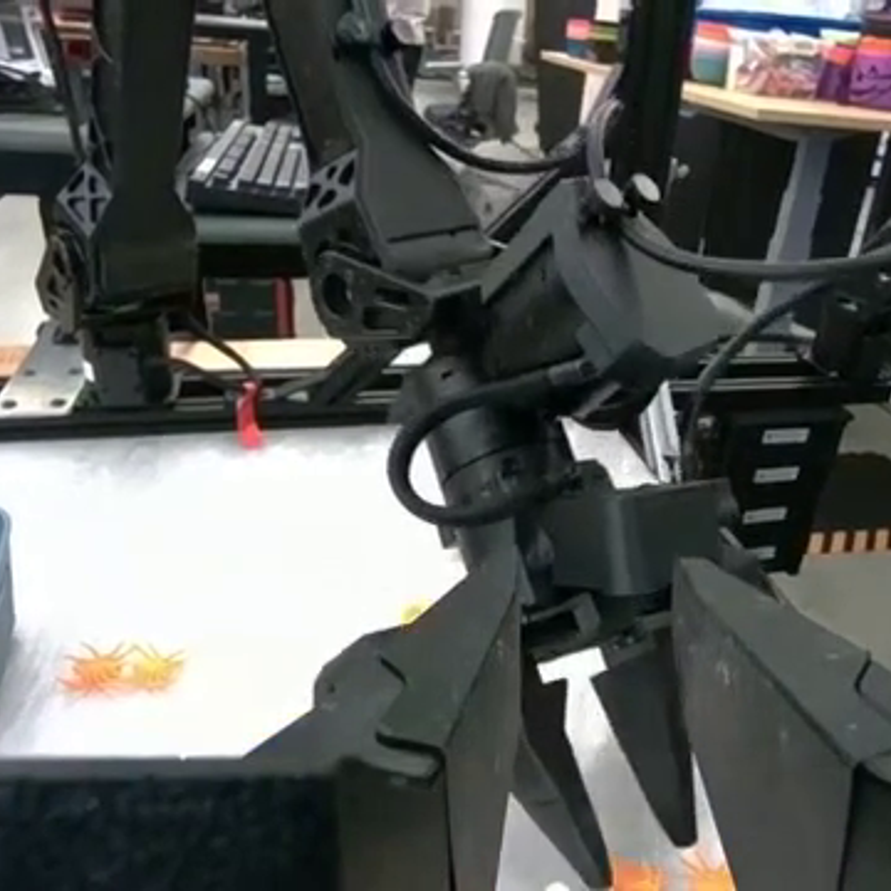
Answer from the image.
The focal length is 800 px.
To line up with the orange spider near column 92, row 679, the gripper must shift left.
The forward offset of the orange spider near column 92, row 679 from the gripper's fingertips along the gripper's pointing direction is 0.207 m.
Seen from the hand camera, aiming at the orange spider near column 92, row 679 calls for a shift down.
